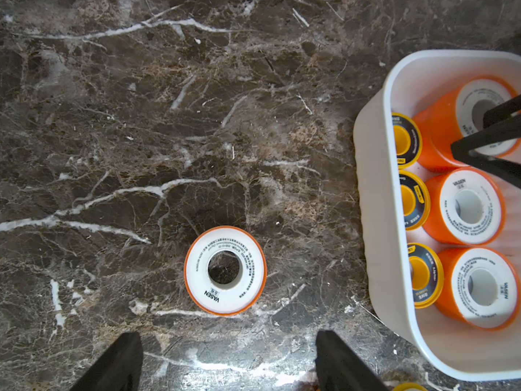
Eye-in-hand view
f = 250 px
1. Where would you grab the sealing tape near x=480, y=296, its left or right side, to pull it out toward the nearest side edge of the image?
Right
2. If a pointer landed on the white spool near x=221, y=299 when it was meant for the sealing tape, which direction would correct it, left or right?
Right
3. Which side of the white tub near x=444, y=70 would you tap to send it toward the middle of the picture, left or right?
Right
